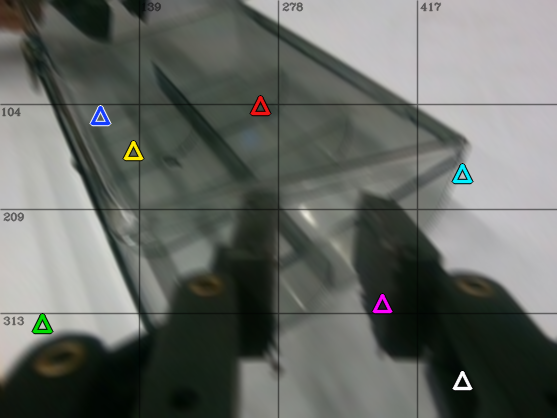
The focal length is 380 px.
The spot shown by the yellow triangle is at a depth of 21.0 cm.
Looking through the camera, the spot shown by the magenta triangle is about 8.1 cm away.
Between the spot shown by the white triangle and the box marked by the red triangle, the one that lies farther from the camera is the box marked by the red triangle.
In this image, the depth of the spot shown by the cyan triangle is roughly 19.4 cm.
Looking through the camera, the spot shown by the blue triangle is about 23.7 cm away.
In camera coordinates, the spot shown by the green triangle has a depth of 15.5 cm.
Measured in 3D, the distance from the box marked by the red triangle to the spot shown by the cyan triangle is 12.3 cm.
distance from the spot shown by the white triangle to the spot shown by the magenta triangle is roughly 2.3 cm
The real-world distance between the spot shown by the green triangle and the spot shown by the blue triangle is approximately 13.4 cm.
